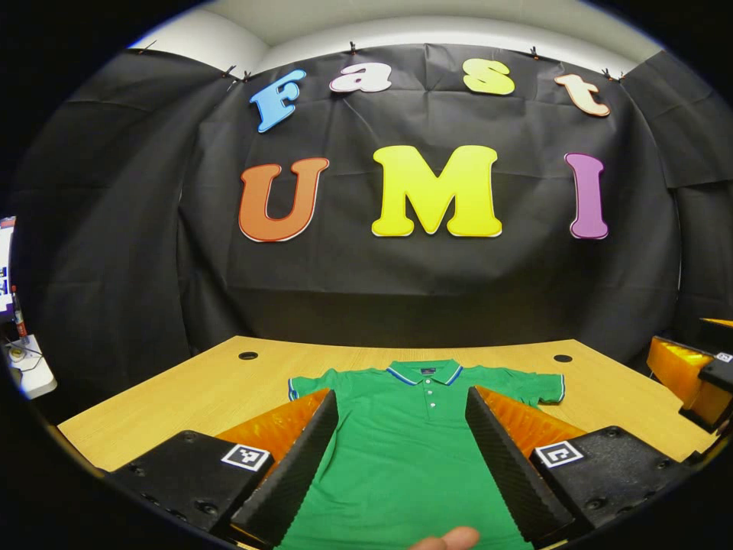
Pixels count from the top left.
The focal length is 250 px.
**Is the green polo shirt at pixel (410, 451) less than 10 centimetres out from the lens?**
No

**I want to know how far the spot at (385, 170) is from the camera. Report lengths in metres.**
0.595 metres

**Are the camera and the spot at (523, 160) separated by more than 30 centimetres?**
Yes

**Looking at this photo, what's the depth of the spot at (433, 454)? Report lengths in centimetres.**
23.0 centimetres

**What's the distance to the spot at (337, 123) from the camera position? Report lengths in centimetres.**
61.4 centimetres

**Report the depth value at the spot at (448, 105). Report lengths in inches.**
21.8 inches

